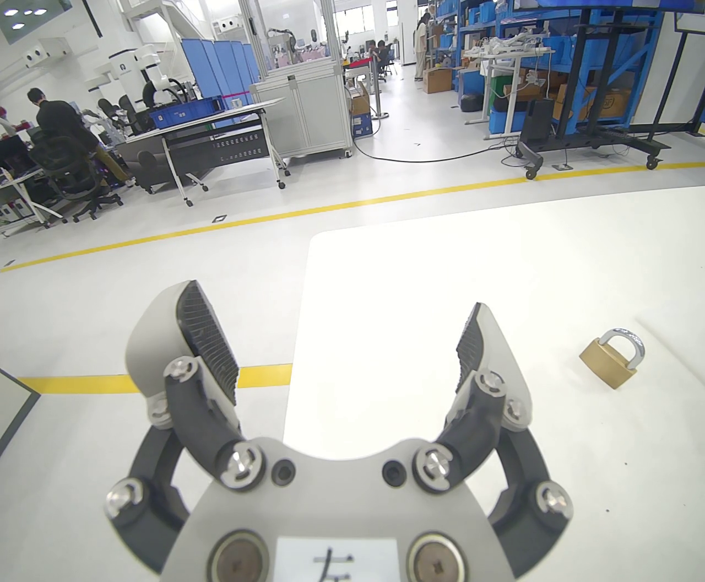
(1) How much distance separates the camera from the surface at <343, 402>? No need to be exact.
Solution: 0.29 meters
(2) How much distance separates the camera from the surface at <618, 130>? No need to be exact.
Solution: 1.93 meters
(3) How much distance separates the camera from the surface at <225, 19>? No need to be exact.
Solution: 5.21 meters
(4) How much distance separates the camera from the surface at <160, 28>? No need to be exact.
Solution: 4.43 meters
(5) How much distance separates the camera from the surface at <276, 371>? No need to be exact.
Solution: 1.19 meters
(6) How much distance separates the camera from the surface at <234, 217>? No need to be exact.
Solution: 2.41 meters
